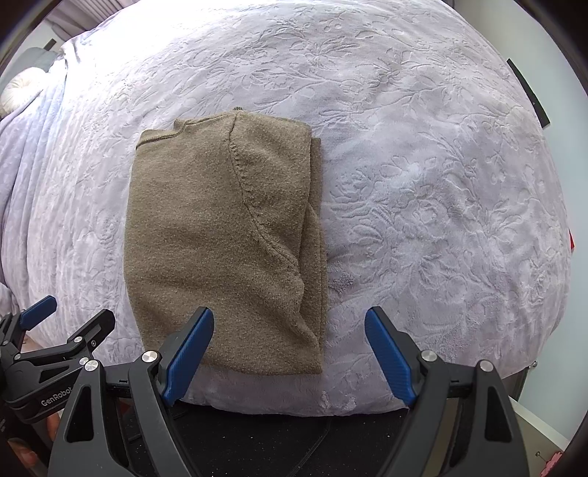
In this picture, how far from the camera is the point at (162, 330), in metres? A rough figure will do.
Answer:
Maybe 0.20 m.
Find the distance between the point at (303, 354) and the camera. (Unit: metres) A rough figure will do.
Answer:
Its depth is about 0.18 m.
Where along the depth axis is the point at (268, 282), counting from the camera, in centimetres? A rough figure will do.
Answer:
Looks like 19 cm.
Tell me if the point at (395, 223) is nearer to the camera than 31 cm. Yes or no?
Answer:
yes
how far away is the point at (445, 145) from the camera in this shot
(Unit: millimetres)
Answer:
Close to 198 mm.
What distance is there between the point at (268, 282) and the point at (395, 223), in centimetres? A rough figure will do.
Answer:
I get 13 cm.
